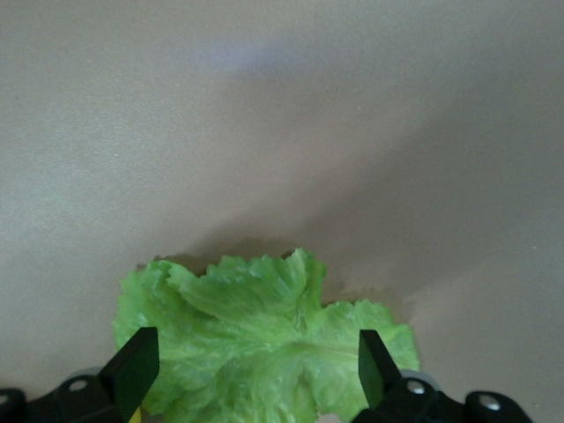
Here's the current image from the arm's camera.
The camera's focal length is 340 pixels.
Q1. on the wrist cam picture how far up or down is the leaf located at (264, 344) from where the fingers aim
(in inches) Positive means up.
A1. -0.4

Q2. Teleop check — nudging the hand 1 inch forward, would it still be short of the leaf located at (264, 344)?
A2. no

